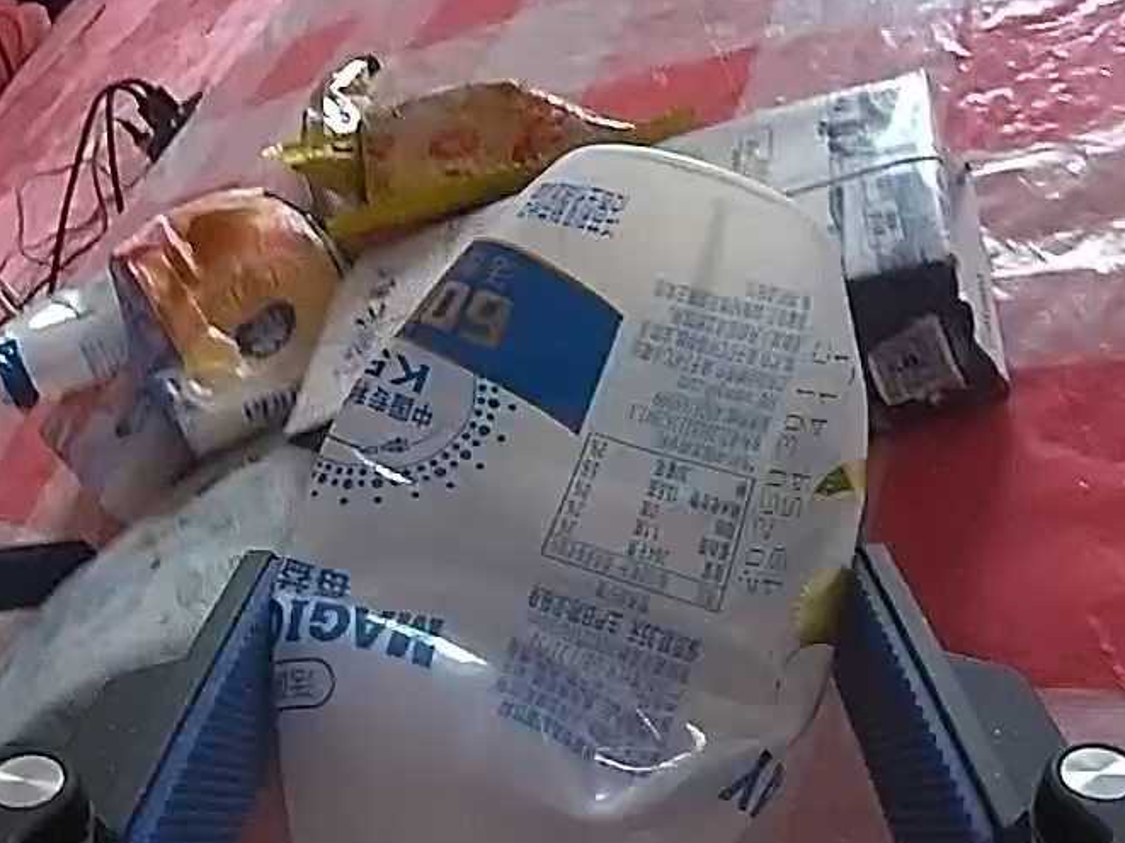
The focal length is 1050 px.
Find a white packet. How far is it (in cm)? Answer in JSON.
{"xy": [582, 513], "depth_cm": 11.0}
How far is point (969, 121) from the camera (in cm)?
20.9
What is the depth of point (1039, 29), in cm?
21.6
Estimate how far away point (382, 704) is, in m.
0.102
